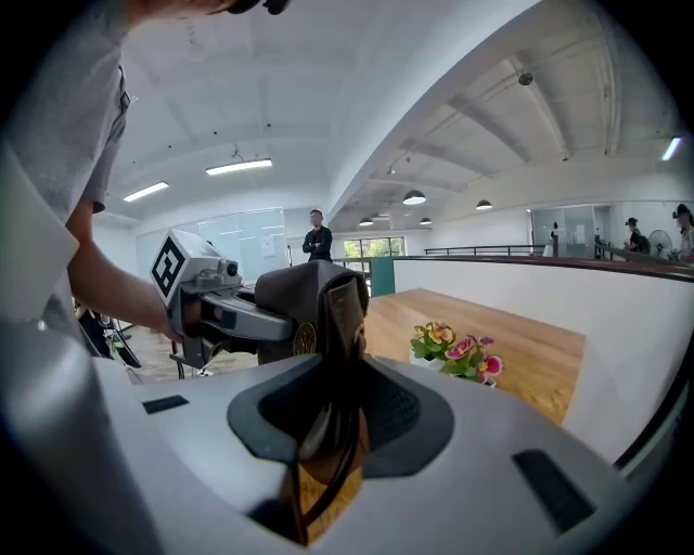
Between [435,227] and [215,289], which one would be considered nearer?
[215,289]

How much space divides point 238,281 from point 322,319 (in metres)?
0.185

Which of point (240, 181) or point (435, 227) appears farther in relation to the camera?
point (435, 227)

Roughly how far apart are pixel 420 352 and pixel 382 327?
321 millimetres

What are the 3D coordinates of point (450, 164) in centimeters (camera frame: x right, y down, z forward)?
(284.9, -300.9, 358.1)

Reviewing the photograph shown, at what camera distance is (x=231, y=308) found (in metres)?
0.141

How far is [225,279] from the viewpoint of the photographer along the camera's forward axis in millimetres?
185

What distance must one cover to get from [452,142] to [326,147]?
295.7 centimetres

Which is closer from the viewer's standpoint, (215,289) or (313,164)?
(215,289)

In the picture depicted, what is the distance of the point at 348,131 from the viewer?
2.144 m

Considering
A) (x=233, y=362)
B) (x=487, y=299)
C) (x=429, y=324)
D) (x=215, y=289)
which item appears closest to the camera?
(x=215, y=289)

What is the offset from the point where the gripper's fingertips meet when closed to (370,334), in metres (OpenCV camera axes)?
(0.096, 0.183, 0.499)

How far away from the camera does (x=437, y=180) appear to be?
4.375 metres

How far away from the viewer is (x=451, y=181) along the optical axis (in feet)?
14.418

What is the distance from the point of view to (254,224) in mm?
3498

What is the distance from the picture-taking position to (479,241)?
466.0 centimetres

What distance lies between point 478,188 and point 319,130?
5087 mm

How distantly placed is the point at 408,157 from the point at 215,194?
4775mm

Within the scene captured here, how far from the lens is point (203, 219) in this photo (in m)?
3.131

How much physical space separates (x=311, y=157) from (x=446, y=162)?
3512 mm

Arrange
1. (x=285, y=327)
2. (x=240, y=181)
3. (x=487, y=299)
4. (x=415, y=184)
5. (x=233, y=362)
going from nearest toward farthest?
(x=285, y=327)
(x=487, y=299)
(x=233, y=362)
(x=240, y=181)
(x=415, y=184)

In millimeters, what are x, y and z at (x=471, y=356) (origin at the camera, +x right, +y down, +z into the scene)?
(222, 149, 234)

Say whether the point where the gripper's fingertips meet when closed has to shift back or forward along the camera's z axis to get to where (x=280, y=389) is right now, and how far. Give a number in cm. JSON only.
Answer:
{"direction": "back", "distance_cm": 4.6}

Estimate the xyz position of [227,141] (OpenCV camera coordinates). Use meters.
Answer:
(-2.396, -2.639, 2.295)

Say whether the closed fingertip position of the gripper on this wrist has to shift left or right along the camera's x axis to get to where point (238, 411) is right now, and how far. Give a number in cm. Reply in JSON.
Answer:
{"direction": "left", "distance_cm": 2.9}

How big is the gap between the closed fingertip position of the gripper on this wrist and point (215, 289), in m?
0.166

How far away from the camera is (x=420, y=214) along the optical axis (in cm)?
592.8
